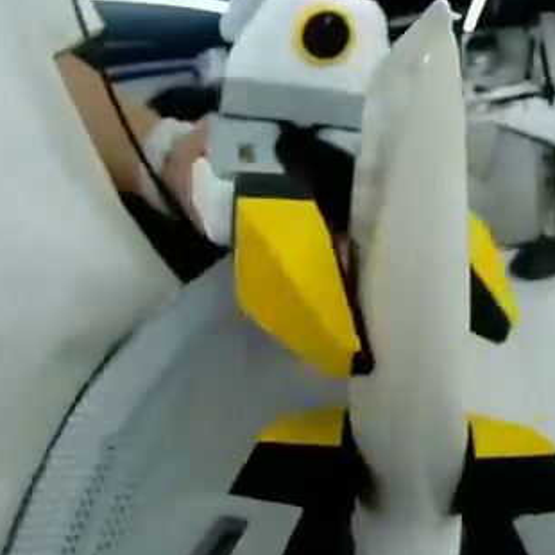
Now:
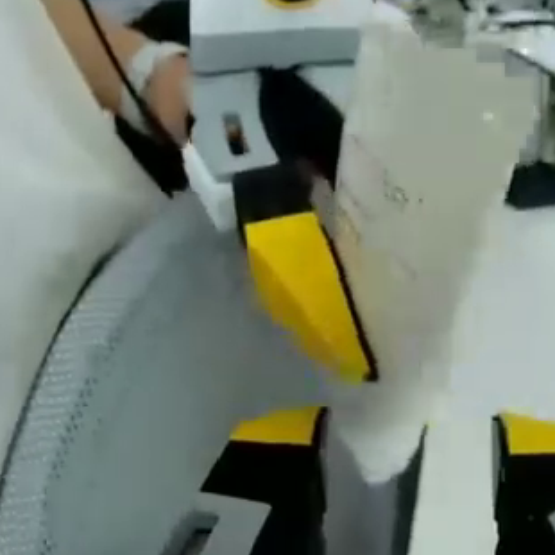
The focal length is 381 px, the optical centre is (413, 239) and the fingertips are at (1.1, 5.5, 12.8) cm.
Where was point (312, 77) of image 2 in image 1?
[333, 139]
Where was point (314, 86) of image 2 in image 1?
[335, 145]
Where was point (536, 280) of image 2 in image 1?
out of view
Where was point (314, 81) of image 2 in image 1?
[335, 142]
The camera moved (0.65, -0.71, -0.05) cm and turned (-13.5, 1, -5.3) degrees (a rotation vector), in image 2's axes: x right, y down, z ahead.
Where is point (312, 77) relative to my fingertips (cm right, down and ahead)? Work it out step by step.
In image 1: (333, 139)
Lens distortion: too large to triangulate
Depth ≈ 14.6 cm
Right of the camera ≈ -4.2 cm
Down from the camera ≈ -6.8 cm
Offset = (right, down, depth) - fingertips = (-4.2, -6.8, 14.6) - (1.1, 5.5, 12.8) = (-5.3, -12.3, 1.8) cm
Would the fingertips close on that exact spot? no
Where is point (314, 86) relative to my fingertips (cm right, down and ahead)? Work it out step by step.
In image 1: (335, 145)
Lens distortion: too large to triangulate
Depth ≈ 14.3 cm
Right of the camera ≈ -4.0 cm
Down from the camera ≈ -6.2 cm
Offset = (right, down, depth) - fingertips = (-4.0, -6.2, 14.3) - (1.1, 5.5, 12.8) = (-5.1, -11.7, 1.5) cm
Would the fingertips close on that exact spot? no
